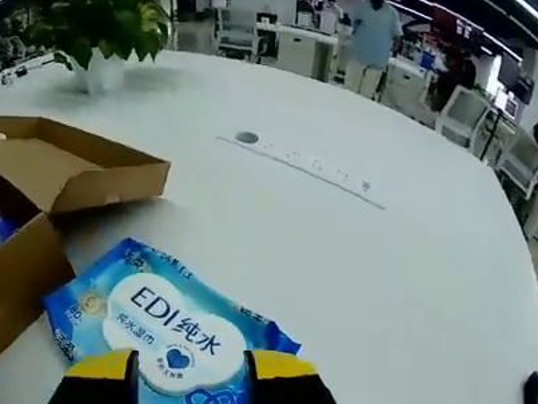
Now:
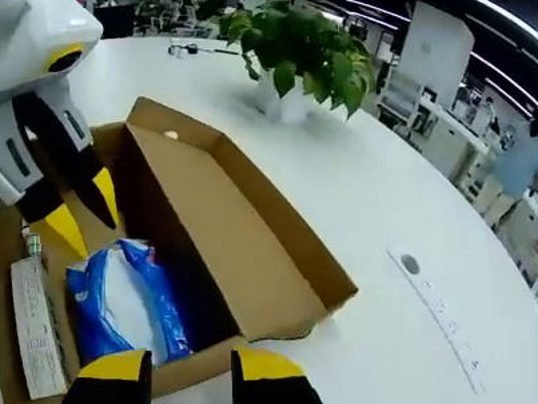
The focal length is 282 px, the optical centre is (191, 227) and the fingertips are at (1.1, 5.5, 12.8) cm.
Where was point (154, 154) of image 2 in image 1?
out of view
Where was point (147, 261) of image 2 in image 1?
out of view
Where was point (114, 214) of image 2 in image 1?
out of view
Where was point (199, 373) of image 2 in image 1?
[33, 260]
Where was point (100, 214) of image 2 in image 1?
out of view
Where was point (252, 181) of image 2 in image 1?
[73, 139]
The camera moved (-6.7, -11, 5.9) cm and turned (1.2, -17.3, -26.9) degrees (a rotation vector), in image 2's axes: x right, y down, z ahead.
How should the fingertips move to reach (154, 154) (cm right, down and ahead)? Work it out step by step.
Match in image 1: out of view, so can't triangulate
Depth by eye ≈ 29.9 cm
Right of the camera ≈ -4.0 cm
Down from the camera ≈ -8.0 cm
Offset = (right, down, depth) - fingertips = (-4.0, -8.0, 29.9) - (1.1, 5.5, 12.8) = (-5.1, -13.5, 17.1) cm
If I closed now, would that point be between the fingertips? no
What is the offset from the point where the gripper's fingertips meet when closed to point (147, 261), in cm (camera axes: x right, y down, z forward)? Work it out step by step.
Match in image 1: out of view, so can't triangulate
Depth by eye ≈ 24.9 cm
Right of the camera = (x - centre x) × depth / focal length = (147 - 191) × 24.9 / 282 = -3.9 cm
Down from the camera = (y - centre y) × depth / focal length = (261 - 227) × 24.9 / 282 = 3.0 cm
Offset = (right, down, depth) - fingertips = (-3.9, 3.0, 24.9) - (1.1, 5.5, 12.8) = (-5.0, -2.5, 12.1) cm
If I closed now, would that point be between the fingertips? no
